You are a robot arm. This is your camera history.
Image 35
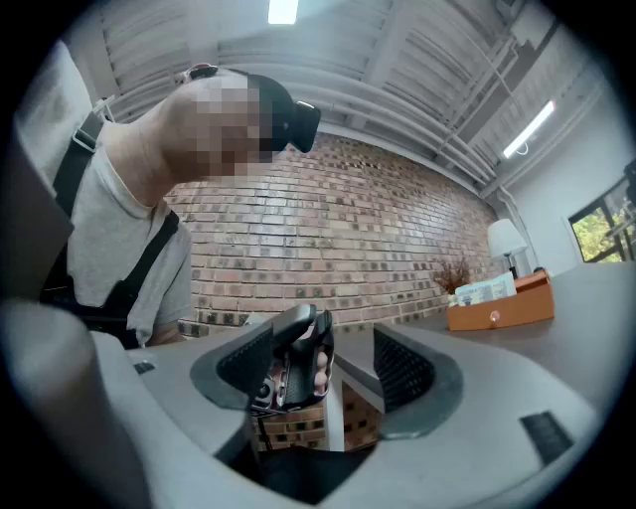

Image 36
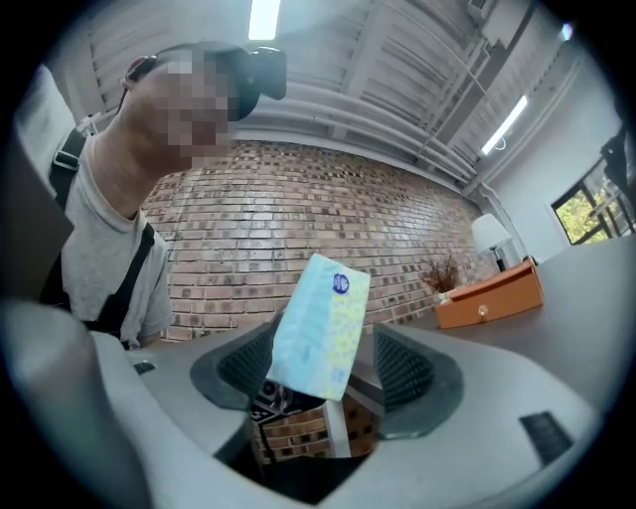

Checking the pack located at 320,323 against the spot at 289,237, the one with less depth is the pack located at 320,323.
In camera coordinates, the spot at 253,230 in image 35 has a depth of 66 cm.
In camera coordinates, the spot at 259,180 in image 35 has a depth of 78 cm.
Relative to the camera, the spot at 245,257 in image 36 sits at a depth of 64 cm.
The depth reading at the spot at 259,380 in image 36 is 7 cm.
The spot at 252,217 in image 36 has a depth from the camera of 74 cm.
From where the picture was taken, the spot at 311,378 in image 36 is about 10 cm away.
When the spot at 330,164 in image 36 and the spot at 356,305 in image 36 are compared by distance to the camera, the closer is the spot at 356,305 in image 36.
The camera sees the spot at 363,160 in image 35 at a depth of 110 cm.
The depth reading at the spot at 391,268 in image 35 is 76 cm.
